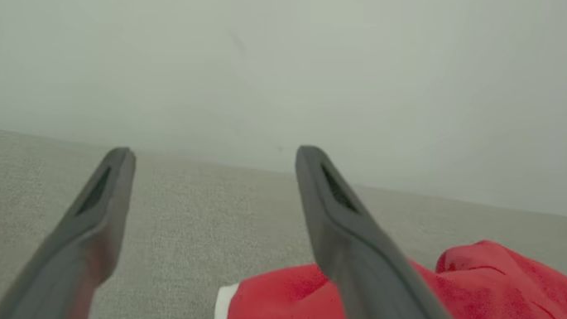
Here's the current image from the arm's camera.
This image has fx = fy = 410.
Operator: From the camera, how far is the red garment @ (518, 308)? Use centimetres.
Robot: 20.0
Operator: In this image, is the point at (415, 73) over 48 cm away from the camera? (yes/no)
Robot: yes
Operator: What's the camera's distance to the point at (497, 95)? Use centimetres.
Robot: 77.1
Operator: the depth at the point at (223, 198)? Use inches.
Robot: 13.9
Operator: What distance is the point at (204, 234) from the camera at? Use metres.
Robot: 0.301
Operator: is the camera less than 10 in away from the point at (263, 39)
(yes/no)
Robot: no
